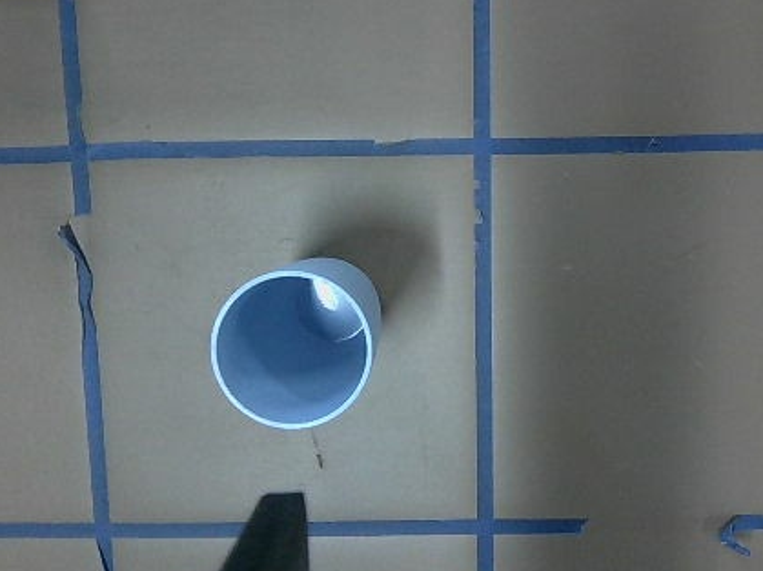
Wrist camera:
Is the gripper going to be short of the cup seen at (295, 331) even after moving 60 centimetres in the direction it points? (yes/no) no
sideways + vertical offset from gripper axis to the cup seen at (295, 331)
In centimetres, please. left by 13.2, then down by 5.2
